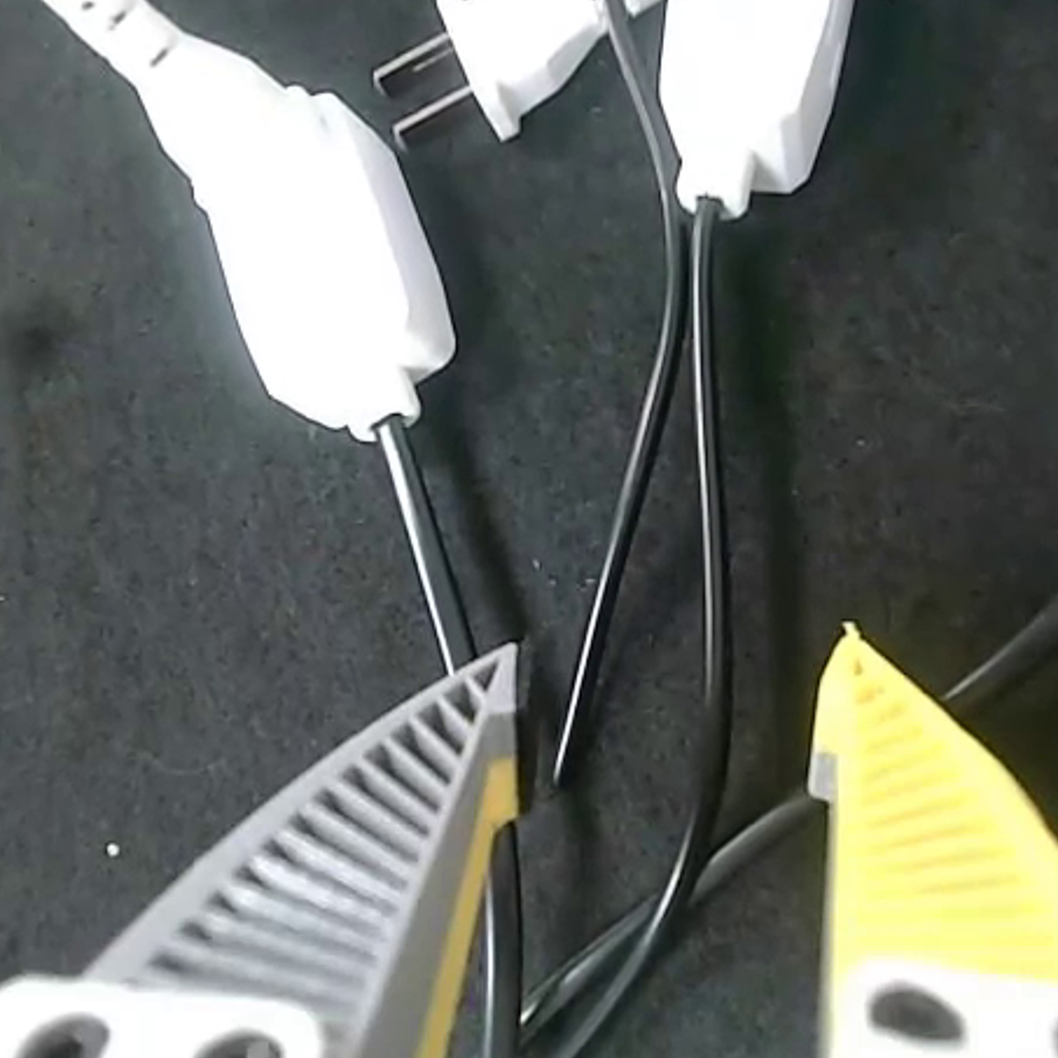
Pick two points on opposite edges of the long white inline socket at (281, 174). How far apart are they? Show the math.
Physical size ≈ 3.0 cm
Endpoints: (207, 217), (367, 125)
Size in the image = √((367 - 207)² + (217 - 125)²) = 185 px
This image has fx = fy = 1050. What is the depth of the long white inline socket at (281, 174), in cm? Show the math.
Distance from the camera = focal length × physical size / size in the image = 1050 × 3.0 / 185 = 17.0 cm
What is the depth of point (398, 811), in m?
0.099
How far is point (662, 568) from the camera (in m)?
0.157
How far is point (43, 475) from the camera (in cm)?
21.5
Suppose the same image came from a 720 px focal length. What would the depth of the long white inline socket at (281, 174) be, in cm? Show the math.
Distance from the camera = focal length × physical size / size in the image = 720 × 3.0 / 185 = 11.7 cm
